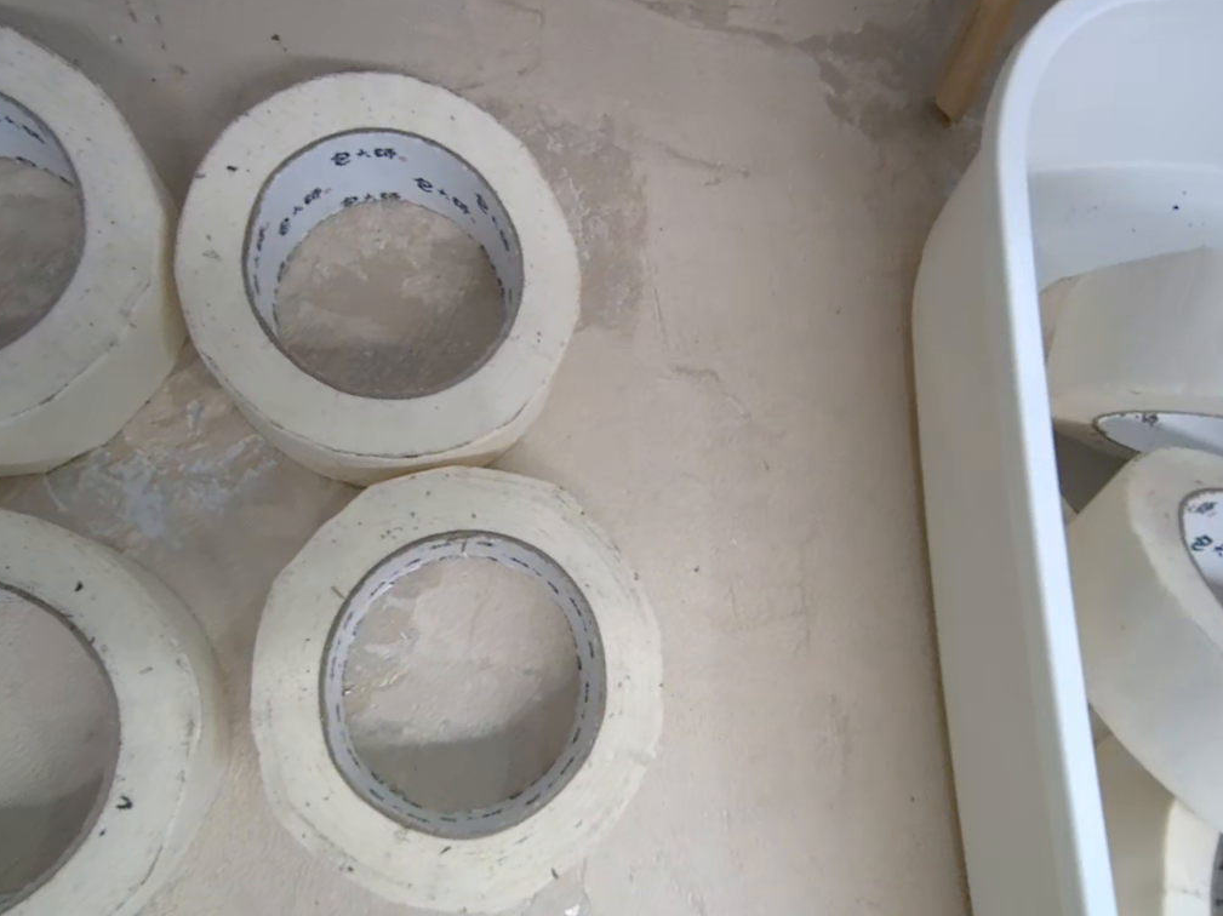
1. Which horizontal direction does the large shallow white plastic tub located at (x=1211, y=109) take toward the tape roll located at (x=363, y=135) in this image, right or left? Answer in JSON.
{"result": "left"}
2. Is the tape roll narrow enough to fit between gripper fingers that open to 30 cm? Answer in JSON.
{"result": true}
